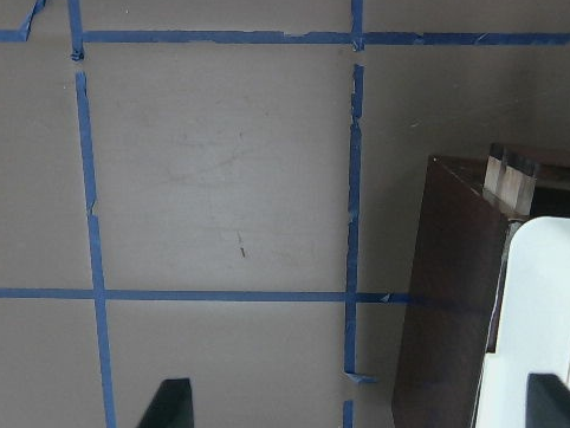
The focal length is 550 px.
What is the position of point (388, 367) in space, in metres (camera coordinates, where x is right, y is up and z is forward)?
(0.101, -0.150, 0.537)

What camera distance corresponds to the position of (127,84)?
47.7 cm

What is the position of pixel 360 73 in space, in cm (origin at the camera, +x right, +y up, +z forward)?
(6.4, 12.0, 46.3)

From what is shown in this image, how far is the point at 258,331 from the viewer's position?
1.754 feet

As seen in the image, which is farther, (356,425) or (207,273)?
(356,425)

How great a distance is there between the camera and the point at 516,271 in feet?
0.88

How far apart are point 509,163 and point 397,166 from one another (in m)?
0.16

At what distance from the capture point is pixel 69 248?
20.55 inches

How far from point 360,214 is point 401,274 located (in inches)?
2.79

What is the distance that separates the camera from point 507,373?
0.911ft

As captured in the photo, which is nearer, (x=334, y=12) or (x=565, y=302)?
(x=565, y=302)

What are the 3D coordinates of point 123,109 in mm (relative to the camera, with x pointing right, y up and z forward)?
(-140, 91, 483)

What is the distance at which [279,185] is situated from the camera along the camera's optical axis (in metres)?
0.49

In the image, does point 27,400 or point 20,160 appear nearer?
point 20,160

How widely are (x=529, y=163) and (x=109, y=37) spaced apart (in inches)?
13.78

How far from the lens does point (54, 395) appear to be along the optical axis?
56.7cm

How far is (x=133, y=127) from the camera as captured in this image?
48.7 cm

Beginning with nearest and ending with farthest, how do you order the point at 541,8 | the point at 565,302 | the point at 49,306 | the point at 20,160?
1. the point at 565,302
2. the point at 541,8
3. the point at 20,160
4. the point at 49,306

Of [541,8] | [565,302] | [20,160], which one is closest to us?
[565,302]

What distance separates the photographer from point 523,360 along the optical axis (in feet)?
0.86

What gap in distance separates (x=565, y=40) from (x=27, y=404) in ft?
2.01

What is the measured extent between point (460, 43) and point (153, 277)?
1.139ft

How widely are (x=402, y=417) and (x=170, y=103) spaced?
346 millimetres
